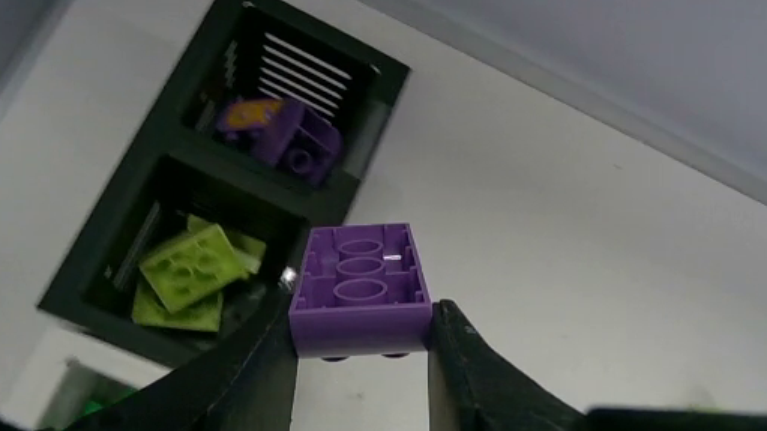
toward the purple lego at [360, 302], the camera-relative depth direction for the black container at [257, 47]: closer
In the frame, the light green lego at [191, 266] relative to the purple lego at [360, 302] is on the left.
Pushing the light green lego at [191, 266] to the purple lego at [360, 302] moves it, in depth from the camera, closer
